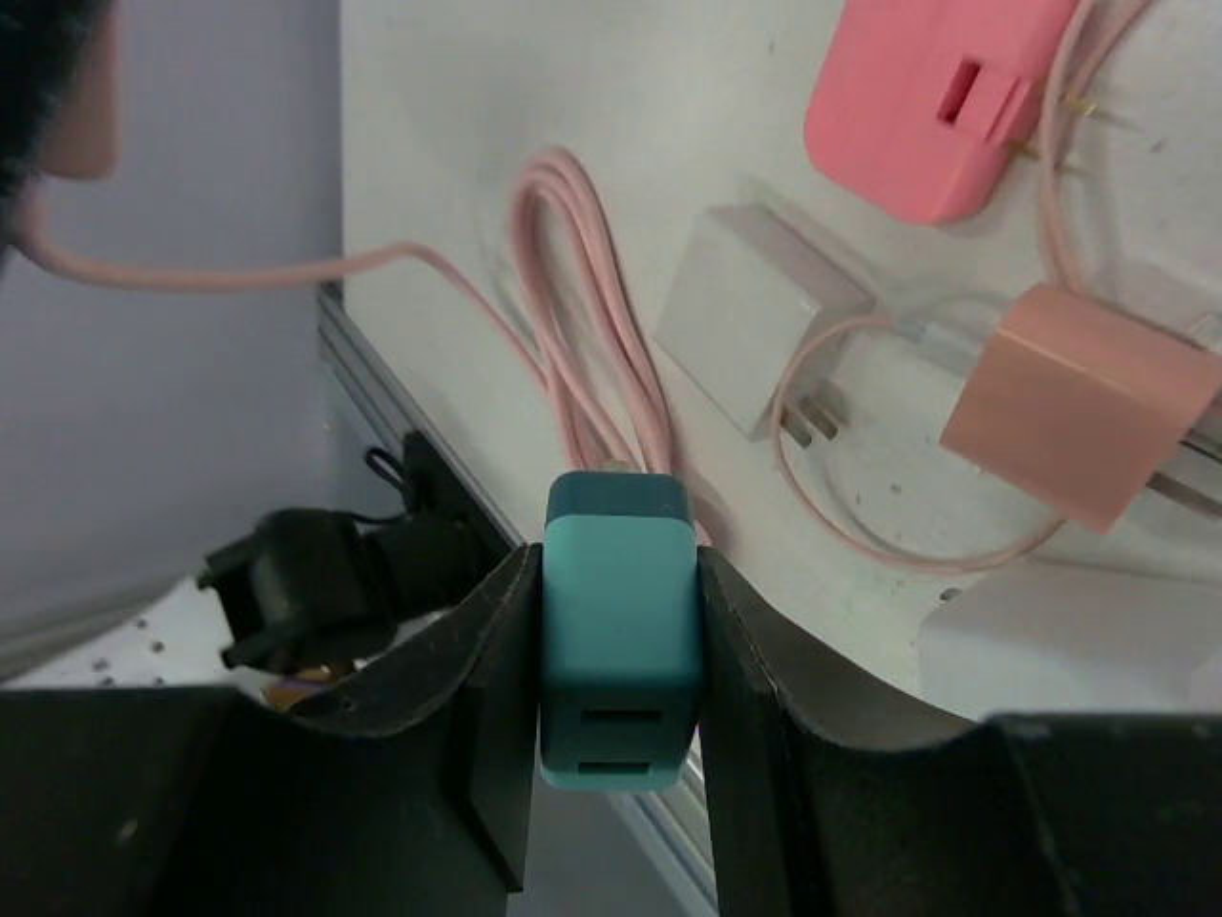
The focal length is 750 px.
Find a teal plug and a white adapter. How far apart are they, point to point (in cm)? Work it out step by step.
Teal plug: at (621, 597), depth ≈ 12.1 cm
White adapter: at (753, 291), depth ≈ 22.8 cm
Offset across the image ≈ 8.4 cm
Depth offset = 22.8 - 12.1 = 10.7 cm
Total distance = sqrt(offset across the image^2 + depth offset^2) = sqrt(8.4^2 + 10.7^2) = 13.6 cm
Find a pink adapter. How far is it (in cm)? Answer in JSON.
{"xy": [930, 85], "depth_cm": 18.3}
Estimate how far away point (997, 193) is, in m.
0.191
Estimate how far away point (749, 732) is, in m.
0.087
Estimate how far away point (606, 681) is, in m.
0.114
